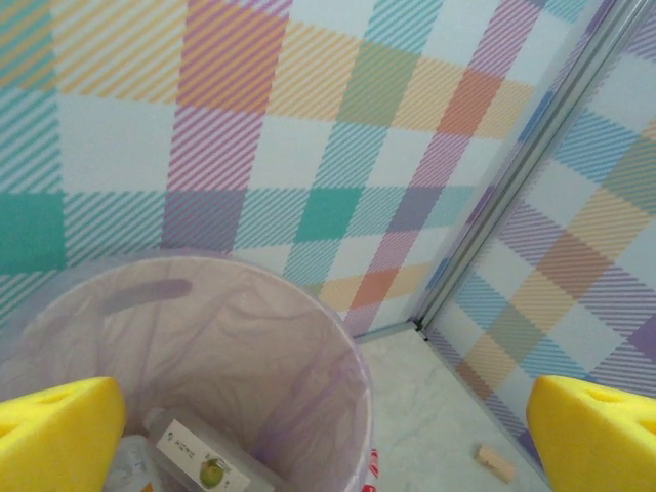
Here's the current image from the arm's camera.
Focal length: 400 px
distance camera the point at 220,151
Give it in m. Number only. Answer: 0.401
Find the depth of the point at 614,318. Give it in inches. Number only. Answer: 25.2
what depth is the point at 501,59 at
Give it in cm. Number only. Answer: 52.9
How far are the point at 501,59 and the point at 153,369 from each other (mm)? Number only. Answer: 582
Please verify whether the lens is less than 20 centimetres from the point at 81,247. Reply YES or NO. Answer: NO.
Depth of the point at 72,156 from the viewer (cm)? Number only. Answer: 33.0
